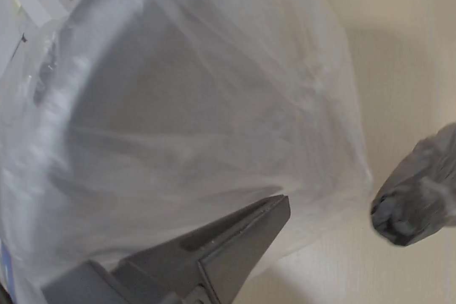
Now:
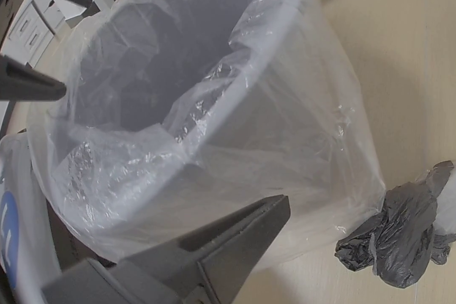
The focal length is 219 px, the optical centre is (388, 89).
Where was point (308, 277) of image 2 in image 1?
[322, 285]
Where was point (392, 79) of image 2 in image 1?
[395, 47]
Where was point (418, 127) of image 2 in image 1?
[431, 97]
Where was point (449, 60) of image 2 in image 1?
out of view
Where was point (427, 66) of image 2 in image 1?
[432, 29]
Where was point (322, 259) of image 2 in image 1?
[336, 262]
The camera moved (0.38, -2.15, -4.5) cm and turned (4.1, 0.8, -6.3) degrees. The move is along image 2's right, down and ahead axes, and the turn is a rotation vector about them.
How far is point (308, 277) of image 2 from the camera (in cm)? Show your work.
In image 1: (322, 285)
Lens distortion: too large to triangulate
Depth by eye ≈ 20.4 cm
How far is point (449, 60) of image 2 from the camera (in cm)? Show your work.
In image 1: out of view, so can't triangulate
Depth by eye ≈ 40.6 cm
